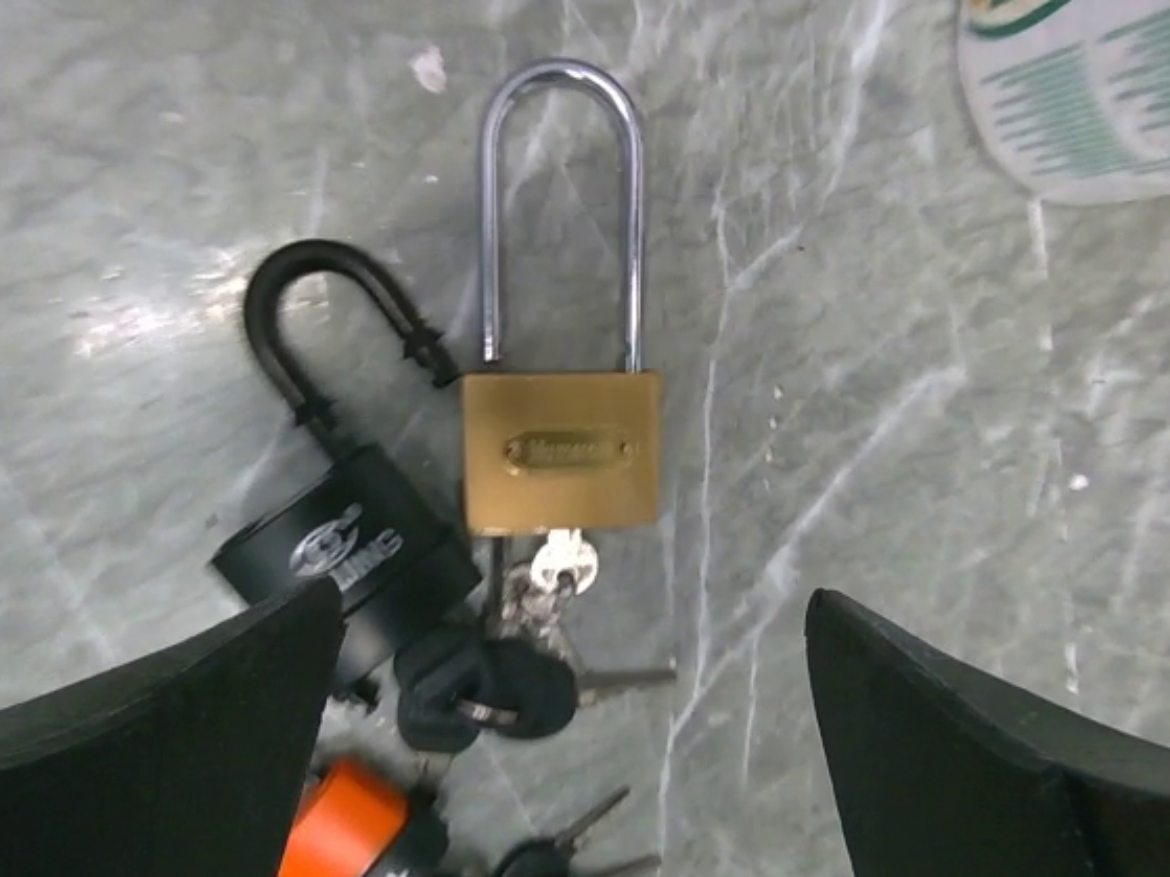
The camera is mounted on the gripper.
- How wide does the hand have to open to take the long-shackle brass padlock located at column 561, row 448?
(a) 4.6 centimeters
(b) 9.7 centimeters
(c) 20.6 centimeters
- a
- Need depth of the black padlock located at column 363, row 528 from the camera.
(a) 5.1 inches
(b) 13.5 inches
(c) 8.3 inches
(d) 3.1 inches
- c
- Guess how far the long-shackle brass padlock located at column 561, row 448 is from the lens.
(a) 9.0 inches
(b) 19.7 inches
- a
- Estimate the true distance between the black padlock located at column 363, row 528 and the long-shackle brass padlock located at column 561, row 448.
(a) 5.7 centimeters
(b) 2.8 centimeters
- a
